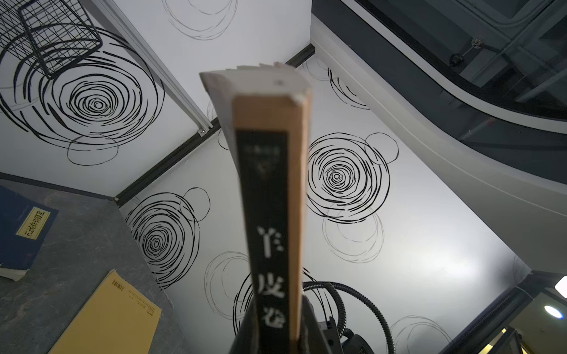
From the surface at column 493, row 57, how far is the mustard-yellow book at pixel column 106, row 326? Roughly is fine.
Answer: 2671mm.
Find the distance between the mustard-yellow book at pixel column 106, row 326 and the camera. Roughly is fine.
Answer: 455mm.
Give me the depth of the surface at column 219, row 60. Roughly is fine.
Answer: 674mm.
